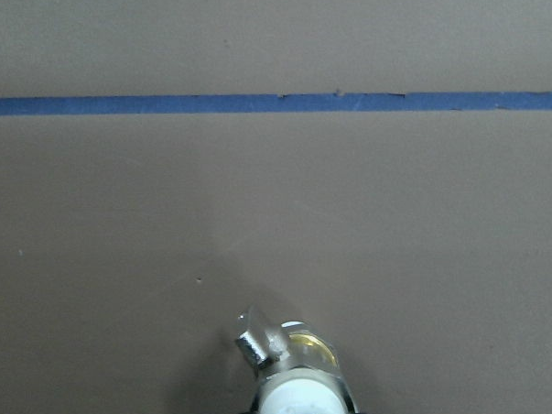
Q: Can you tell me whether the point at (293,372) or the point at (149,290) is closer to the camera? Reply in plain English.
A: The point at (293,372) is closer to the camera.
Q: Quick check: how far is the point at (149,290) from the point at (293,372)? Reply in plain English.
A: Around 0.109 m.
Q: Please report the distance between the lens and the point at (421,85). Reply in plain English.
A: Around 0.234 m.
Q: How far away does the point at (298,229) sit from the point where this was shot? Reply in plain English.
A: Estimated at 0.238 m.
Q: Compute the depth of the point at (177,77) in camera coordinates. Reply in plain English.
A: Around 0.239 m.
